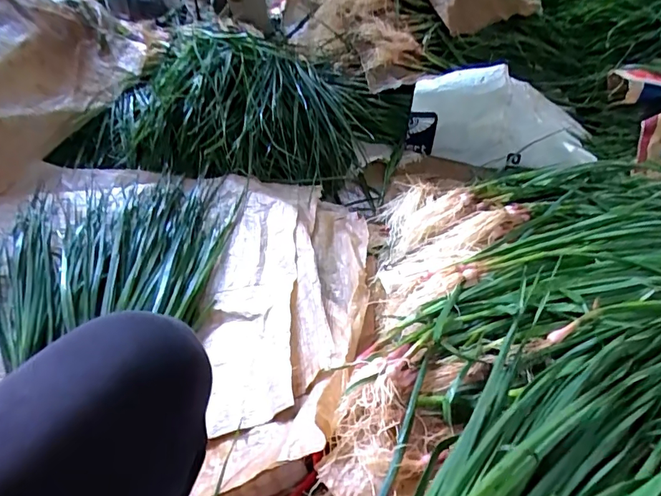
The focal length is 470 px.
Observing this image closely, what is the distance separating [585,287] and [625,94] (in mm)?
995

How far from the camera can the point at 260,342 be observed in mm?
689

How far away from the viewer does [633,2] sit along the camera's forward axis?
1480 mm

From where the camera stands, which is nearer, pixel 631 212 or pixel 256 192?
pixel 631 212

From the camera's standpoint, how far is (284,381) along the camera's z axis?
598mm

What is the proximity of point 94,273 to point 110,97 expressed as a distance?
477mm

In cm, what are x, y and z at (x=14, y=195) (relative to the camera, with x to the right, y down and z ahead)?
(-61.4, -10.2, 91.0)

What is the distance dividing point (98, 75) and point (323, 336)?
2.809 feet

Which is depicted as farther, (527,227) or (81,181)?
(81,181)

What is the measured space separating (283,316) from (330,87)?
2.468ft

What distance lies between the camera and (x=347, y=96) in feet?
3.96

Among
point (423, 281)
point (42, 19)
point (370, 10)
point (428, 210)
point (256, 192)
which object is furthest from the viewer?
point (370, 10)

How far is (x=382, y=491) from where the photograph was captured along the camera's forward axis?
435 mm

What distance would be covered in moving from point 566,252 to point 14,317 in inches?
32.19

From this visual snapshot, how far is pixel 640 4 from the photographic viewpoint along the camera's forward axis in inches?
58.55

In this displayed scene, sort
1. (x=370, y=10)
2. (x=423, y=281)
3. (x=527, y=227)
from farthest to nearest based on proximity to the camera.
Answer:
1. (x=370, y=10)
2. (x=527, y=227)
3. (x=423, y=281)

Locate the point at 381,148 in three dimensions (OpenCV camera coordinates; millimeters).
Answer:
(132, -258, 1218)

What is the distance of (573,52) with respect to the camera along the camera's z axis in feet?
4.84

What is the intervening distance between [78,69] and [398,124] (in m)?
0.76

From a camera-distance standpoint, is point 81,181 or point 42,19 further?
point 42,19

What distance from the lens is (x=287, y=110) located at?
3.363 ft

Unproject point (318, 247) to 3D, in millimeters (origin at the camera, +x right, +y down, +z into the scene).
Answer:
(-22, -2, 850)

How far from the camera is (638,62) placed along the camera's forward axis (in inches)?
55.30
